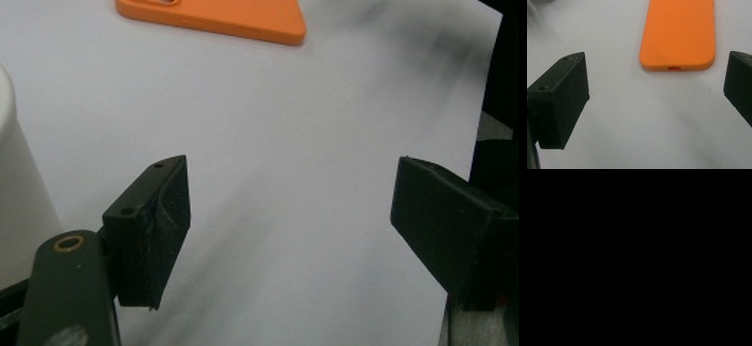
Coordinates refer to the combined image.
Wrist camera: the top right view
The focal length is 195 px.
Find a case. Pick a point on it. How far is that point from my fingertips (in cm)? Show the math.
Where the fingertips would meet: at (657, 79), depth ≈ 11.2 cm
Case: at (679, 23), depth ≈ 20.9 cm
Forward = object depth − fingertip depth = 20.9 − 11.2 = 9.7 cm
Right of the fingertips ≈ 3.0 cm
Down from the fingertips ≈ -5.4 cm
Distance = √(forward² + right² + down²) = √(9.7² + 3.0² + (-5.4)²) = 11.5 cm
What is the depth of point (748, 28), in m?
0.194
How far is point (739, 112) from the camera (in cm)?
9.4
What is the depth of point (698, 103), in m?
0.167
